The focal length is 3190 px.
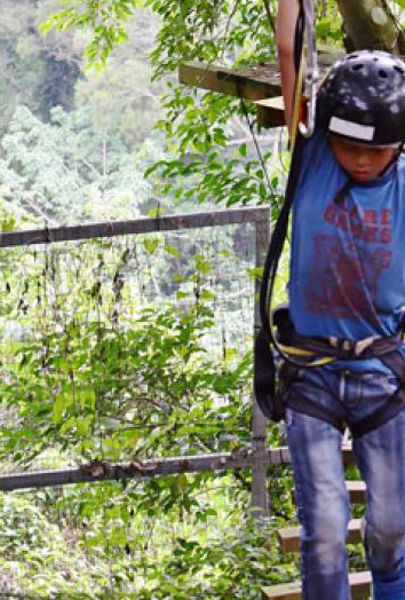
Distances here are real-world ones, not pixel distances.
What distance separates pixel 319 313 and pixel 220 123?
942 centimetres

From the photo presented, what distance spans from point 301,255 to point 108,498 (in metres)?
4.86

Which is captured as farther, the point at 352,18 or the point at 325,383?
the point at 352,18

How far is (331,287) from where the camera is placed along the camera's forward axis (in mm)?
5641

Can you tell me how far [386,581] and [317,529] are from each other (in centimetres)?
40

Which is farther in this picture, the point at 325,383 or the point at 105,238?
the point at 105,238

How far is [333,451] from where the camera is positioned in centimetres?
566

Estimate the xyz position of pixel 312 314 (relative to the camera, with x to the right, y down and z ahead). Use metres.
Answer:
(0.20, 0.03, 5.67)

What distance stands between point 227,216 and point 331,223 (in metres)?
3.34

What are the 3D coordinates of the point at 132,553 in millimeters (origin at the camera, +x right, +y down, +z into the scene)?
(-229, 826, 10444)

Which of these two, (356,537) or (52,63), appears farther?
(52,63)

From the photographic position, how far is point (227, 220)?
8982mm

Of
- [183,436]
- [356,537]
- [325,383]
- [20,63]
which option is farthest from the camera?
[20,63]

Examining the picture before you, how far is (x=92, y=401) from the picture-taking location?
9998 mm

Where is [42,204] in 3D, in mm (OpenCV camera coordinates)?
(-1887, -1129, 37731)

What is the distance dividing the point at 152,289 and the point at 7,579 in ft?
6.99

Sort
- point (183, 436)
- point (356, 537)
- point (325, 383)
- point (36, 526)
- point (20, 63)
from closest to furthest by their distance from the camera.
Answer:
point (325, 383) → point (356, 537) → point (183, 436) → point (36, 526) → point (20, 63)

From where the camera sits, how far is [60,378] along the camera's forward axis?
33.0ft

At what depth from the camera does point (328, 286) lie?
18.5ft

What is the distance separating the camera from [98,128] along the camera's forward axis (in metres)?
41.4

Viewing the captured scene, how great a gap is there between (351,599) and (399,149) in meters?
1.05

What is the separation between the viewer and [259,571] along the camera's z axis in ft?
29.0

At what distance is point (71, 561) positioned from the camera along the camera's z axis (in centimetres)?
1150
